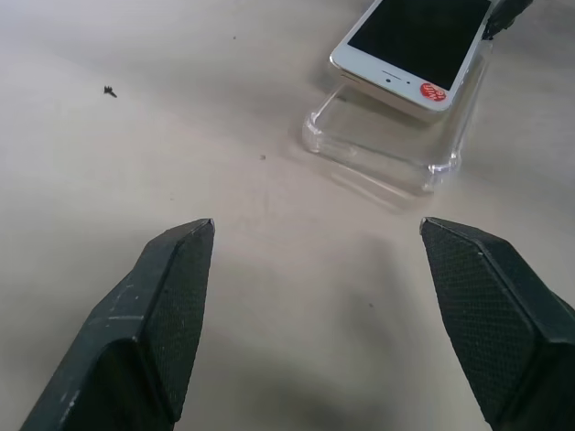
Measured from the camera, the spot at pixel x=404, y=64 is 15.2cm away.
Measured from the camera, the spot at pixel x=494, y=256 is 7.0cm away.
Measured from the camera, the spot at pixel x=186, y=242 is 7.9cm away.
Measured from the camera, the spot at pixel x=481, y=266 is 7.1cm away.
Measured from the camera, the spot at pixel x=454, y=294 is 8.2cm away.
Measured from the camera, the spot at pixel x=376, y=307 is 10.7cm away.
